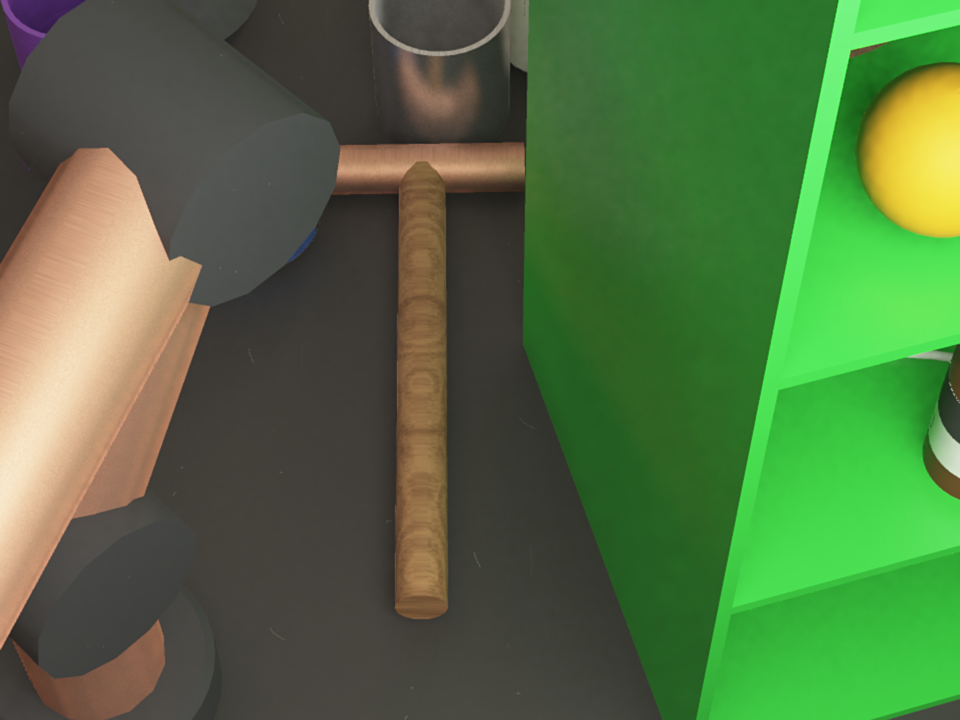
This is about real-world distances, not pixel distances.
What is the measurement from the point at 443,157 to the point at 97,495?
373mm

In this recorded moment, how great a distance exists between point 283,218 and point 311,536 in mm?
300

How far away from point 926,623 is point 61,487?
1.516ft

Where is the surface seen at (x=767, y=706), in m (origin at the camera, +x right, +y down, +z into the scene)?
(0.131, 0.158, 0.921)

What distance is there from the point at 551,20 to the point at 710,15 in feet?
0.686

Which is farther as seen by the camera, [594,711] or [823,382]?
[594,711]

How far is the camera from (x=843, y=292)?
660mm

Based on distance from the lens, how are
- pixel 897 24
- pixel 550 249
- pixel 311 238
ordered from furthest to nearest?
pixel 311 238 → pixel 550 249 → pixel 897 24

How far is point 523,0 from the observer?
3.588 ft

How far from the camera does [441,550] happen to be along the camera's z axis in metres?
0.951

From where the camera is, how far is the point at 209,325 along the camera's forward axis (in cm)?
104.9

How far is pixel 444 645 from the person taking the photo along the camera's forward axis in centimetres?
94.6

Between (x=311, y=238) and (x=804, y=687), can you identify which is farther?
(x=311, y=238)

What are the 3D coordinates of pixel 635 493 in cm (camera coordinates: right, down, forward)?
(6.7, 5.7, 86.3)

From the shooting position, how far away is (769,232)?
23.41 inches

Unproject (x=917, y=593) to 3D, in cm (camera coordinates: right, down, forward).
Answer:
(20.7, 11.0, 95.3)

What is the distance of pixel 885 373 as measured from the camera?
832mm

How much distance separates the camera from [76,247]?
66.1 cm

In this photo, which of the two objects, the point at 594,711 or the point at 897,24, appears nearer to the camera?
the point at 897,24

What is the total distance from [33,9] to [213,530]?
30.6 centimetres

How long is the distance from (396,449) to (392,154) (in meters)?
0.177

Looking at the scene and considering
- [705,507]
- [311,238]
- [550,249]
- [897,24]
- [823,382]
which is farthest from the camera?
[311,238]

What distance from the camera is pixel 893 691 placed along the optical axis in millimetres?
925
